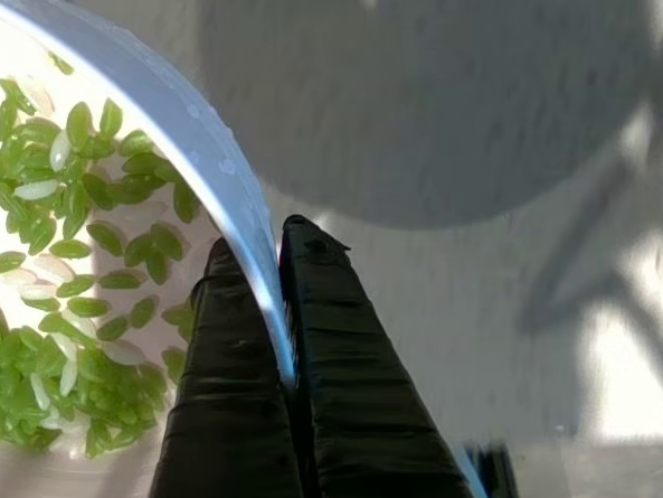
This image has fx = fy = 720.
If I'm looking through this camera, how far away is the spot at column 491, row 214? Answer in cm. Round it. It's about 22 centimetres away.
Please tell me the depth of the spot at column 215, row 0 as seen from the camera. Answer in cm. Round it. 21 centimetres or so.
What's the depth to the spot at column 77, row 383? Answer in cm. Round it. It's roughly 15 centimetres from the lens.
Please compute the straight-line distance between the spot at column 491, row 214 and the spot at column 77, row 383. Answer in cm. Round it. About 13 centimetres.
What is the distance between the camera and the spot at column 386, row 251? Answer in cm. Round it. 23 centimetres from the camera.
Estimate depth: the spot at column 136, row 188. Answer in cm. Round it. Depth: 14 centimetres.
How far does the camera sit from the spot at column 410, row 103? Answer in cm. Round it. Close to 22 centimetres.
